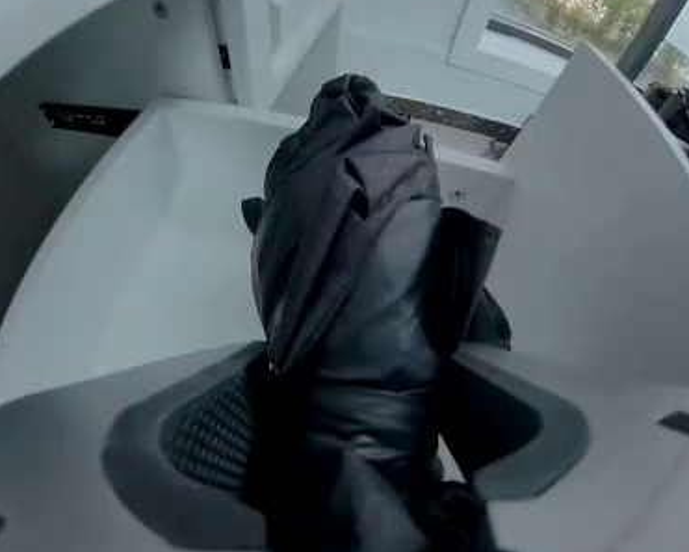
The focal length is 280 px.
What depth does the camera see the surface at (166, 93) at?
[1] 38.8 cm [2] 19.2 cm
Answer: 2
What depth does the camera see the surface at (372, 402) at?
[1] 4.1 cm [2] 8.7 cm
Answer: 2
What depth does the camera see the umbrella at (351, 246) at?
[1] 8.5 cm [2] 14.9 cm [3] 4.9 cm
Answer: 1
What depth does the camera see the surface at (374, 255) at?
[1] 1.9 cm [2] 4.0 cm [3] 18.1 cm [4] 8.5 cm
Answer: 4
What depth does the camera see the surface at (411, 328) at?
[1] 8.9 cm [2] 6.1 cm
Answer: 1
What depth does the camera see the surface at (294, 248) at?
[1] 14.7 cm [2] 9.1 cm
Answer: 2
